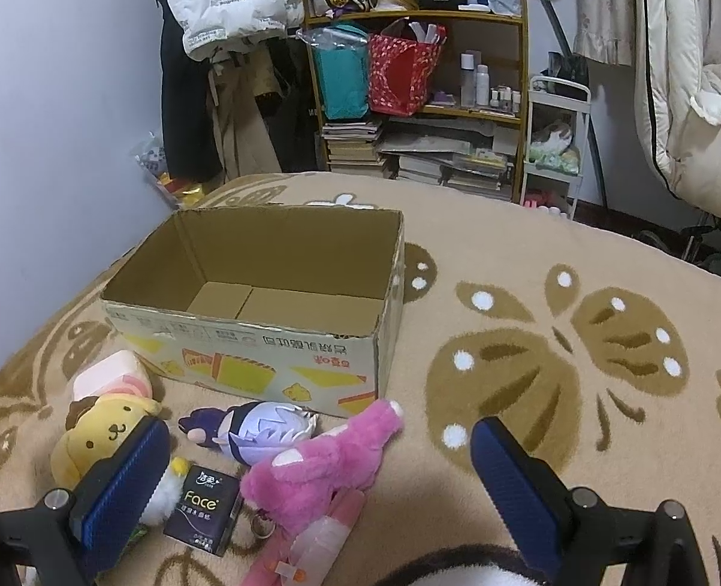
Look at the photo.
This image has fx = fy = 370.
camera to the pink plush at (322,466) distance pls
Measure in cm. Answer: 20.1 centimeters from the camera.
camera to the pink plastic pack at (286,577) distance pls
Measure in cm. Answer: 18.3 centimeters from the camera.
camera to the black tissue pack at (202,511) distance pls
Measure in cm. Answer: 21.4 centimeters from the camera.
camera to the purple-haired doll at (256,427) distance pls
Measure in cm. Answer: 23.2 centimeters from the camera.
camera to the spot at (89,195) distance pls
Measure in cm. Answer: 98.7 centimeters from the camera.
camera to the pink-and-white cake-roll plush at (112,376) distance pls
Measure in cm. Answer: 26.9 centimeters from the camera.
